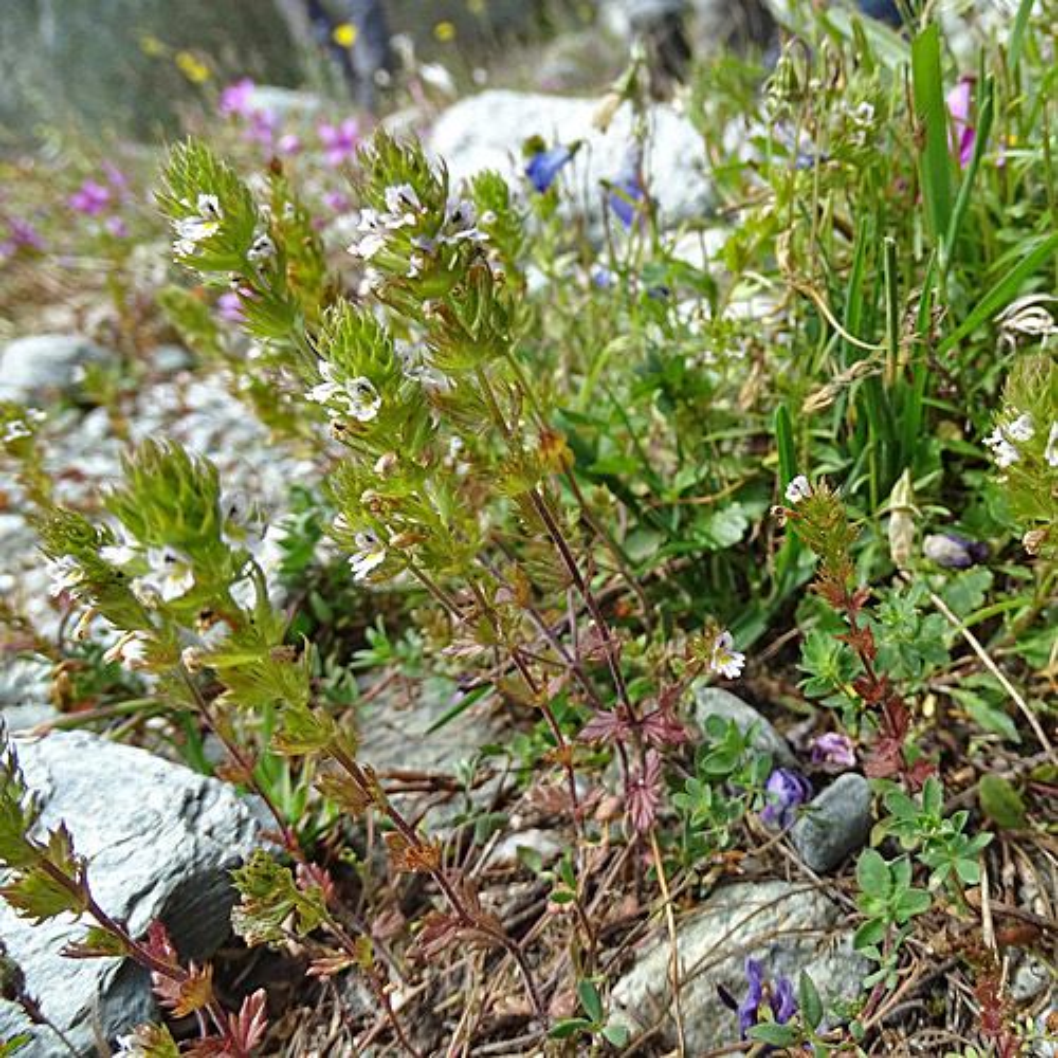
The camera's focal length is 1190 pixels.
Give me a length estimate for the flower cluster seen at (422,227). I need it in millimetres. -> Approx. 29 mm
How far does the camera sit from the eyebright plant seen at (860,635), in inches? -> Approx. 10.6 in
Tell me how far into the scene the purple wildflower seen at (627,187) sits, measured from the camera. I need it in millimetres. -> Approx. 422 mm
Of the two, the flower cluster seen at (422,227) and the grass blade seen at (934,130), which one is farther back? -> The grass blade
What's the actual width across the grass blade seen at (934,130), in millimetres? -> Approx. 6 mm
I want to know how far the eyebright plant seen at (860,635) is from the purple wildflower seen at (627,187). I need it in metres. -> Approx. 0.215 m
